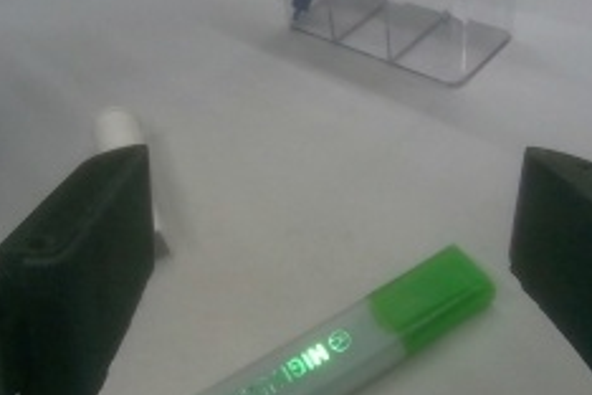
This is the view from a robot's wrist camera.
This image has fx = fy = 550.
Operator: If the green cap @ (441, 292) were knocked straight sideways toward the closer of the photo's left and right edges, which edge would it head for, left or right?
Robot: Right
Operator: If one sentence says the green cap @ (441, 292) is not left of centre and another says the green cap @ (441, 292) is not right of centre, which sentence is wrong, the second or the first?
Robot: The second
